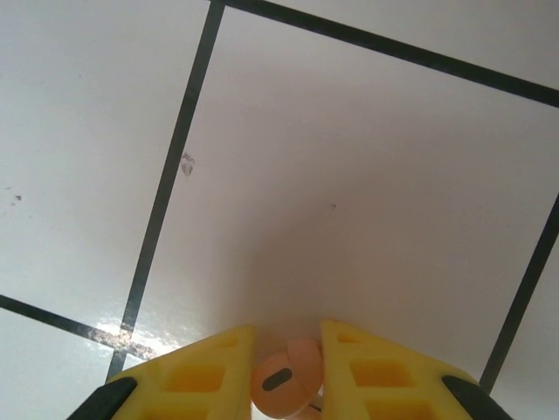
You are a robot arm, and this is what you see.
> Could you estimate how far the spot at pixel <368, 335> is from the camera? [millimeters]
81 mm
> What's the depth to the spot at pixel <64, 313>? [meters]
0.101 m
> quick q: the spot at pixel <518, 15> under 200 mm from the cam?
yep
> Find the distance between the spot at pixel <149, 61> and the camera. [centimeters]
9.1 cm
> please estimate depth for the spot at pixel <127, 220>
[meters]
0.096 m
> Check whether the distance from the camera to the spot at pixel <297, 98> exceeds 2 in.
yep
